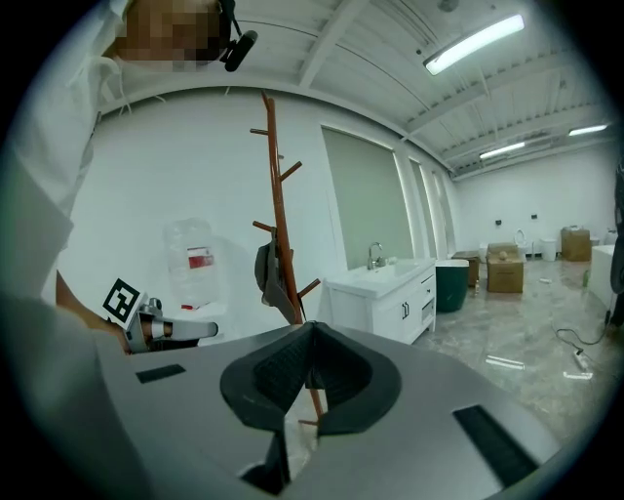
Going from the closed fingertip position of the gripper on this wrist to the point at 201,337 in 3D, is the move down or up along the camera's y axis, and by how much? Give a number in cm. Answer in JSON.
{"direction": "down", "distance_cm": 8.9}

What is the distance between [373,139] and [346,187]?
1.064 metres

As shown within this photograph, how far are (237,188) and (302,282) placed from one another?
2.799ft

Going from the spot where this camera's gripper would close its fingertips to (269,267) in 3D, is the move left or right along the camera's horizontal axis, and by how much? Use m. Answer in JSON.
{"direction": "left", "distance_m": 0.123}

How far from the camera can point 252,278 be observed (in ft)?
3.177

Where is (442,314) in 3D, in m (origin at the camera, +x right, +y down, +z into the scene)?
(1.604, 0.815, 1.407)

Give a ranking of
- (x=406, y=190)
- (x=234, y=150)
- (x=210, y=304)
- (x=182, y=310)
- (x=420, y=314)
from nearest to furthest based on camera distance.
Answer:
(x=182, y=310) < (x=210, y=304) < (x=234, y=150) < (x=420, y=314) < (x=406, y=190)

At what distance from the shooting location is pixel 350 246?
1.506 m

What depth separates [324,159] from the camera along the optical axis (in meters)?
1.290

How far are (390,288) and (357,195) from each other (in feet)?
3.882

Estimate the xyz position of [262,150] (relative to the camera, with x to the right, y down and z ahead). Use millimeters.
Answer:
(-416, -807, 1040)

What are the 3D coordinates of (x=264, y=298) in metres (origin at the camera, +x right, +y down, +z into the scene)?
(-0.148, 0.147, 0.421)

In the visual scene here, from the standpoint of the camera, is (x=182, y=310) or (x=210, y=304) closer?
(x=182, y=310)

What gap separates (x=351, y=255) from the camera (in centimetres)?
150.4

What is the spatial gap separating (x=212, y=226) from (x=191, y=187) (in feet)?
1.081

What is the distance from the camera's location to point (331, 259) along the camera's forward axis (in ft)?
4.097

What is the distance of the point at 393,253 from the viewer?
6.089 ft

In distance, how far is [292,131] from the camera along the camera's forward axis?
116.2 centimetres

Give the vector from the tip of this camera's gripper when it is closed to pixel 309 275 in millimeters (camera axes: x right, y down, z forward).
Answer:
(-26, 154, 1045)

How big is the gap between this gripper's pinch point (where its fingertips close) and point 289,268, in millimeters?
352

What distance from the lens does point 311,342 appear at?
99mm

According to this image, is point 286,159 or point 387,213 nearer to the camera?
point 286,159

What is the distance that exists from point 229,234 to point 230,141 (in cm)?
76.9

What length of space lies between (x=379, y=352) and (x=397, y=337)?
3.810 ft

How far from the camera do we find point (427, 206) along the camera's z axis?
2.387 meters

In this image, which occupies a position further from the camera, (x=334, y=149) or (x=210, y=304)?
(x=334, y=149)

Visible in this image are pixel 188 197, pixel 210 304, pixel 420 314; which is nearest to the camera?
pixel 210 304
